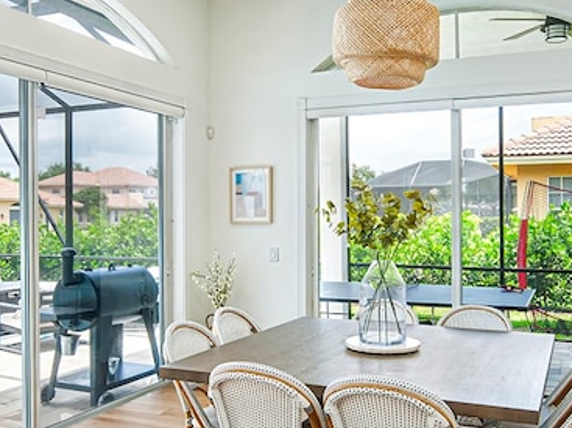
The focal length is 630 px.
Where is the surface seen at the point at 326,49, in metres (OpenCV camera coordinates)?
(0.34, -1.37, 5.35)

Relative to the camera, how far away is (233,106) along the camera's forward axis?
5.72 m

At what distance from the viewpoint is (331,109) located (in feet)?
17.3

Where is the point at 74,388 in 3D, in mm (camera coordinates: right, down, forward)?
(-1460, 1207, 4345)

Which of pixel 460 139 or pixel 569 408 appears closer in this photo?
pixel 569 408

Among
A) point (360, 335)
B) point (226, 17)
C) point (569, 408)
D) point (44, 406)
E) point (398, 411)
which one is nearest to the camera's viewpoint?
point (398, 411)

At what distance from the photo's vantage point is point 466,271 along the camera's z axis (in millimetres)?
4846

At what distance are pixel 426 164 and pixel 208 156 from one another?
1.97 m

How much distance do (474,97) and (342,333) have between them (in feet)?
7.68

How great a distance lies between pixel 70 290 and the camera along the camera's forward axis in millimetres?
4300

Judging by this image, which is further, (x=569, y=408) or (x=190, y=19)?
(x=190, y=19)

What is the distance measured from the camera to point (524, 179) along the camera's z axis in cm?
468

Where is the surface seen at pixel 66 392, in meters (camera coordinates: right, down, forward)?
(-1.49, 1.22, 4.28)

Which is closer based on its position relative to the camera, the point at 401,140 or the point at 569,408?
the point at 569,408

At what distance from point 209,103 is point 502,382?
4.10 m

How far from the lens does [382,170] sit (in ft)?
17.0

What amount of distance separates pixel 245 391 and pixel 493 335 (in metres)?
1.74

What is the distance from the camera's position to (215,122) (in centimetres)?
578

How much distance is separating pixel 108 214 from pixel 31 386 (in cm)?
134

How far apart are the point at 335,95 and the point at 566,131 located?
182 cm

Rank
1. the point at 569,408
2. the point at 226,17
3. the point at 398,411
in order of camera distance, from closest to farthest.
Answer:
the point at 398,411 < the point at 569,408 < the point at 226,17

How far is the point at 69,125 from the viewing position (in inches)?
171
